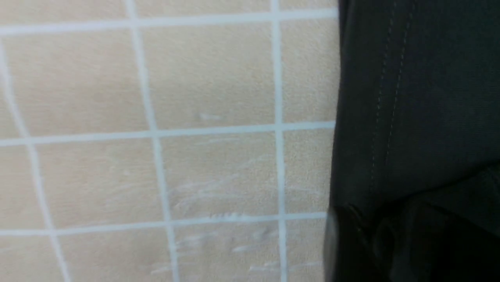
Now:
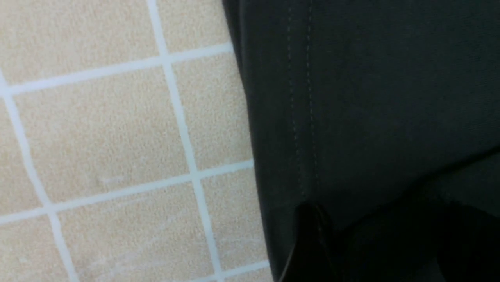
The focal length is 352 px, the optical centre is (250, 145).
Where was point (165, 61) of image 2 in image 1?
[274, 18]
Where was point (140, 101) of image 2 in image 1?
[247, 52]
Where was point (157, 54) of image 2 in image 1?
[268, 9]
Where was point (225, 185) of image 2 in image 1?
[304, 139]
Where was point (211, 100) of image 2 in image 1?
[307, 61]
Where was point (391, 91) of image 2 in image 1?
[481, 76]
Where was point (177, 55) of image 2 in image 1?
[287, 15]
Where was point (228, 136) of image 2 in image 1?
[316, 95]
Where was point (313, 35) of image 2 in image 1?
[419, 13]
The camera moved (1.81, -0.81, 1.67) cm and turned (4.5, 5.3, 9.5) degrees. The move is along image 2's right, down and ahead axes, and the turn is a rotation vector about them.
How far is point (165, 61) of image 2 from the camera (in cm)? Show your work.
In image 1: (274, 18)
Lens distortion: small
With the camera's turn undone = (274, 18) rotated by (-4.5, -5.3, -9.5) degrees = (223, 49)
Shift in x = 223 - 165 = 58 px
Pixels from centre = 223 - 250 = -27 px
Depth = (focal length * move right - pixels from centre * move ahead) / shift = (352 * 1.81 - (-27) * 1.67) / 58 = (637.12 - (-45.09)) / 58 = 682.21 / 58 = 11.8 cm
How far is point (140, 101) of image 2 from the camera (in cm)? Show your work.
In image 1: (247, 52)
Lens distortion: small
With the camera's turn undone = (247, 52) rotated by (-4.5, -5.3, -9.5) degrees = (202, 85)
Shift in x = 202 - 140 = 62 px
Pixels from centre = 202 - 250 = -48 px
Depth = (focal length * move right - pixels from centre * move ahead) / shift = (352 * 1.81 - (-48) * 1.67) / 62 = (637.12 - (-80.16)) / 62 = 717.28 / 62 = 11.6 cm
